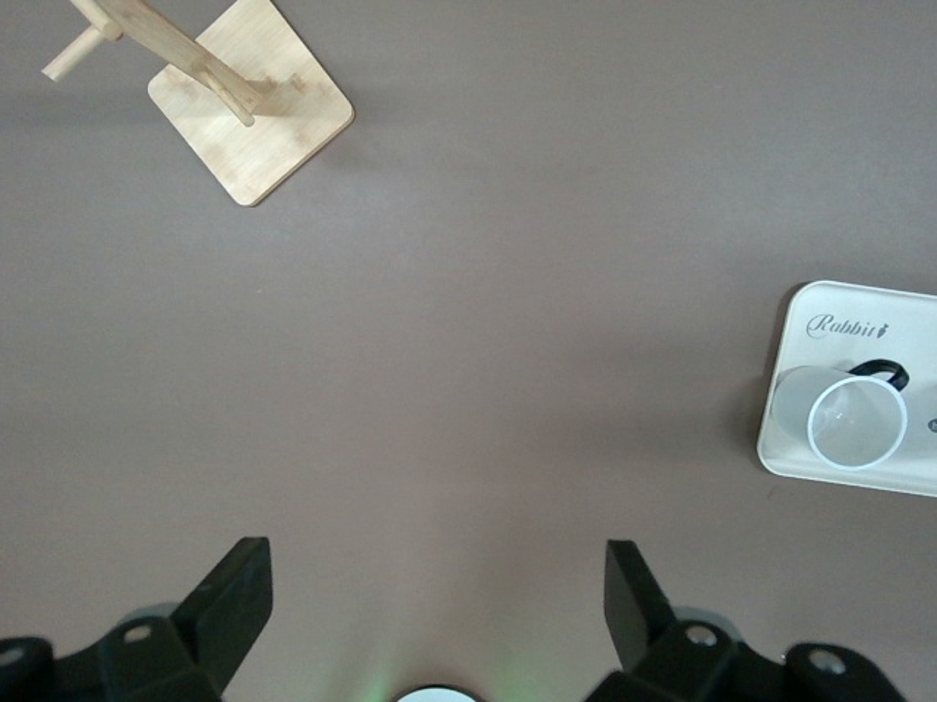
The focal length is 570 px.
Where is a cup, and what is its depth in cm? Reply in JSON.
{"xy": [846, 416], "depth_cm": 62.4}
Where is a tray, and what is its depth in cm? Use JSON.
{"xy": [841, 325], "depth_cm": 61.7}
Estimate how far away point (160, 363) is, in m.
0.645
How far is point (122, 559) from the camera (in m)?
0.684
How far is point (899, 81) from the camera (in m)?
0.578
